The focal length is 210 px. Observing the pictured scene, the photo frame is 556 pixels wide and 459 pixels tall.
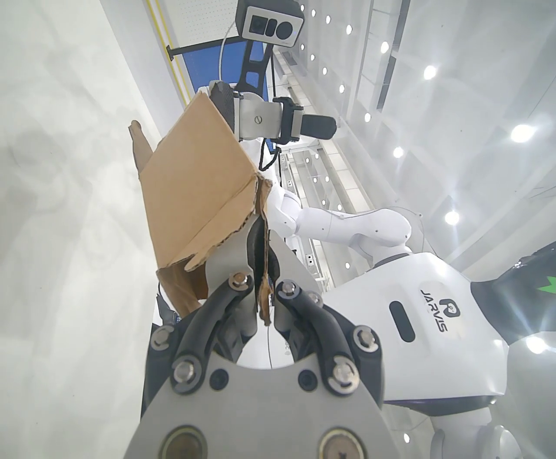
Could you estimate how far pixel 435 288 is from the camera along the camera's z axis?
359 mm

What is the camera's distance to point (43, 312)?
0.186 meters

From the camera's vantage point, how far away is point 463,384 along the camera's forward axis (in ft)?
0.969

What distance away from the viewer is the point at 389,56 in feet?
13.132

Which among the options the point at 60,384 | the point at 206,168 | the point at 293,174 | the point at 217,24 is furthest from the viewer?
the point at 293,174

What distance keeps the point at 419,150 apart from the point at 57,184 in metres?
5.199

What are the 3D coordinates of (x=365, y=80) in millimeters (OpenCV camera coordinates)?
(2361, -3605, 4699)

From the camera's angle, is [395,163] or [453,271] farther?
[395,163]

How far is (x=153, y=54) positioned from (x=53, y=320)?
9.108 feet

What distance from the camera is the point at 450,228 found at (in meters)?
3.731

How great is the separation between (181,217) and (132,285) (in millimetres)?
302

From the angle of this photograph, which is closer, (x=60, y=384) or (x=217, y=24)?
(x=60, y=384)

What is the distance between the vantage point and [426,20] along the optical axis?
3.069 m

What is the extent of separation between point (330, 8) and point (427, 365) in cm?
776.6

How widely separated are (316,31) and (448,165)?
5464mm

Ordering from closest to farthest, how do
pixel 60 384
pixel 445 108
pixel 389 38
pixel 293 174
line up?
pixel 60 384 < pixel 445 108 < pixel 389 38 < pixel 293 174

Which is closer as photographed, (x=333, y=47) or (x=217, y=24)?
(x=217, y=24)

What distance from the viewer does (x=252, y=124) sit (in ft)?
0.760

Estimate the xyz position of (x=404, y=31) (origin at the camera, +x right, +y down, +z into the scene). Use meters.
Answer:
(2.584, -3.764, 3.516)

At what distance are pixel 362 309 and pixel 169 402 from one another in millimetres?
428

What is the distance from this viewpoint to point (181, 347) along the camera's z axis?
0.065 meters

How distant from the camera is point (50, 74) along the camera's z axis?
0.709 ft

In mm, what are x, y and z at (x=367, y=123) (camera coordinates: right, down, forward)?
(2532, -2722, 5039)
